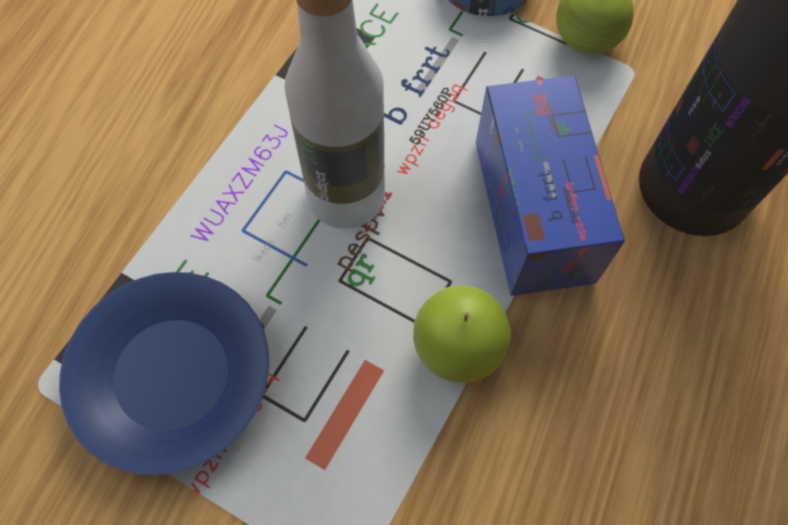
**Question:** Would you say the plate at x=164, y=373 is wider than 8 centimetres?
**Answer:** yes

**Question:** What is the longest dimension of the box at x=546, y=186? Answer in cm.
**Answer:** 14.9

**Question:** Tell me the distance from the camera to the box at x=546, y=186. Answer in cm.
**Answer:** 50.5

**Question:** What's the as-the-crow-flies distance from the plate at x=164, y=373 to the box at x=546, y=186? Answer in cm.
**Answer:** 29.0

